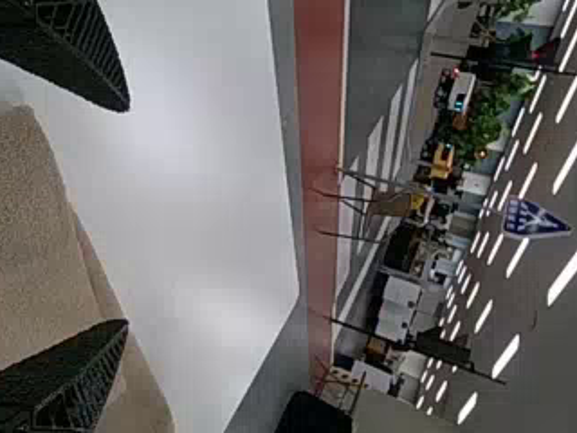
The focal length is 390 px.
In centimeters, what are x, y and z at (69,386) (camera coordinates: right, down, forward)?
(-7.1, 5.6, 12.6)

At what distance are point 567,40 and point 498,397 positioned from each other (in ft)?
21.290

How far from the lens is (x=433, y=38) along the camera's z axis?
6.122 m

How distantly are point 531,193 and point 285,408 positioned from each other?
5701 millimetres

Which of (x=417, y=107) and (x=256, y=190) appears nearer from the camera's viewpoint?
(x=256, y=190)

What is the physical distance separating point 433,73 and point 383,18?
3756mm

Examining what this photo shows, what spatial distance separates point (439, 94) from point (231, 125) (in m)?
8.265

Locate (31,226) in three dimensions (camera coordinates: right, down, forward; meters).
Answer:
(-0.193, 0.007, 0.290)

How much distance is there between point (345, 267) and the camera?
5263 millimetres

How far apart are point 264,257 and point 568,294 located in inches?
190.11

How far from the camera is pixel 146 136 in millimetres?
385

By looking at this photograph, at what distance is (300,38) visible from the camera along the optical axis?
2482 millimetres

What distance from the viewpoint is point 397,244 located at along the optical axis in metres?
8.295

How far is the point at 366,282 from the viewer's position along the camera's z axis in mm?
6997

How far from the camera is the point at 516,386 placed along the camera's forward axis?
4896mm

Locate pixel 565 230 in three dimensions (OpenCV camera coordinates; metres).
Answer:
(2.085, 0.102, 2.924)

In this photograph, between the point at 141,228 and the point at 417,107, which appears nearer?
the point at 141,228

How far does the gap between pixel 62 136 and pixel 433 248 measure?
879.7 centimetres

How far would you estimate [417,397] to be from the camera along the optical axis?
25.803ft

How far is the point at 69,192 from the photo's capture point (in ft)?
1.065

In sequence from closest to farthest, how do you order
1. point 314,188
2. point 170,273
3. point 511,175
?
point 170,273 < point 314,188 < point 511,175

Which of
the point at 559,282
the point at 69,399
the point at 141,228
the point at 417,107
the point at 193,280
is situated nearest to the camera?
the point at 69,399

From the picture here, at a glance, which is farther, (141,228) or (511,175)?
(511,175)
